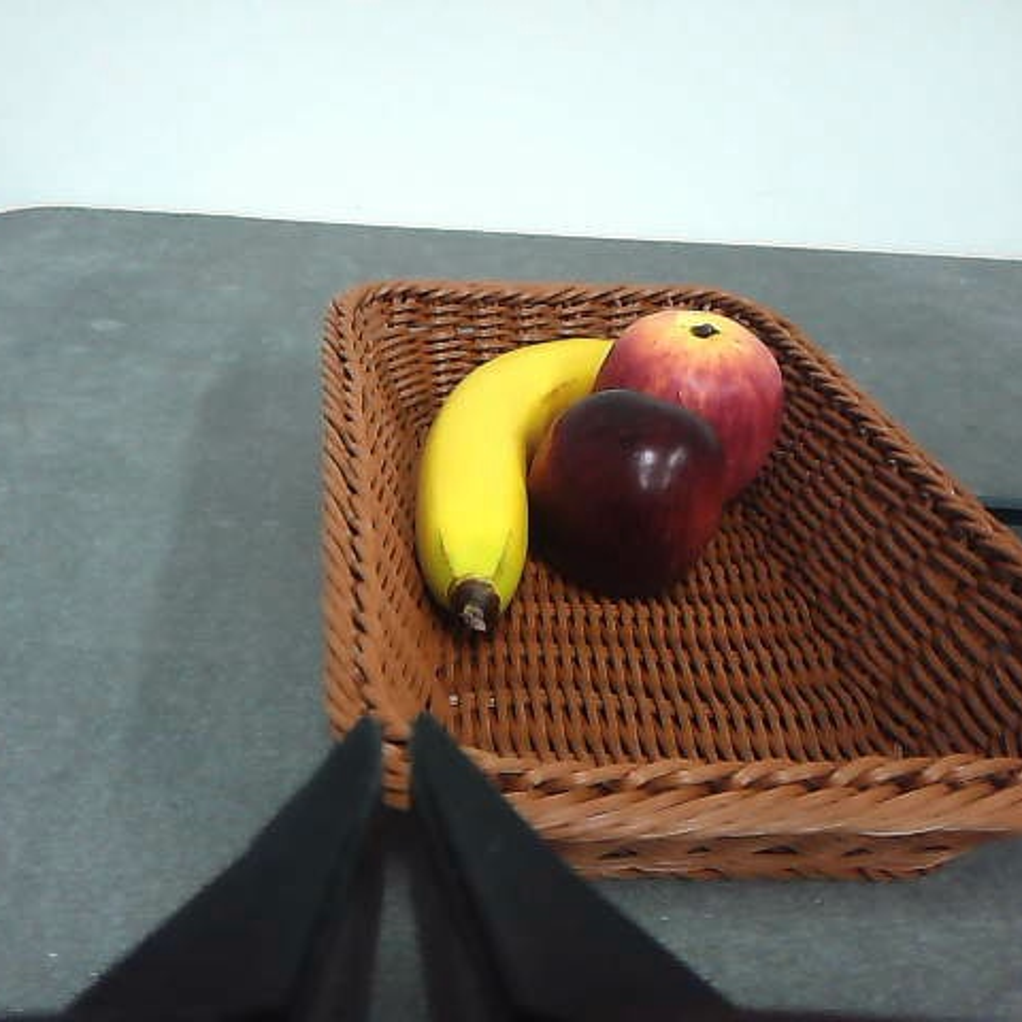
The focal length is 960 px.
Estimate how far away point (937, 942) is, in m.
0.235
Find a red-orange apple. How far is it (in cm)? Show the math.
Location: (699, 384)
Opposite edges: (632, 324), (771, 447)
Size in pixels = √((771 - 632)² + (447 - 324)²) = 186 px
Real size ≈ 6.7 cm
Depth = focal length · real size / size in pixels = 960 · 6.7 / 186 = 34.6 cm
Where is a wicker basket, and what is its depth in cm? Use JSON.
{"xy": [893, 705], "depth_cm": 28.1}
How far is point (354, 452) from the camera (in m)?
0.296
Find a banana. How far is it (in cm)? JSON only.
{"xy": [486, 475], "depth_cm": 31.3}
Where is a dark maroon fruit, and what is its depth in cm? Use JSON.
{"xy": [627, 486], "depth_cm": 30.0}
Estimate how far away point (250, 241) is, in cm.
66.1
